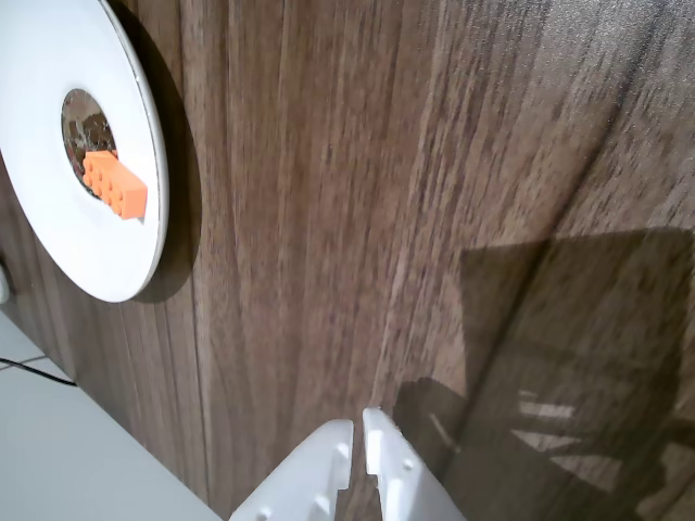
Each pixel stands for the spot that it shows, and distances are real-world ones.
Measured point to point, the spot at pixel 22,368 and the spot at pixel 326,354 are 440 millimetres apart.
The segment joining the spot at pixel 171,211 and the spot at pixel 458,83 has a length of 150 millimetres.
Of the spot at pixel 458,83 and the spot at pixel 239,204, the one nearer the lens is the spot at pixel 458,83.
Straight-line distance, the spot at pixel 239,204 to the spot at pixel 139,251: 69 millimetres.
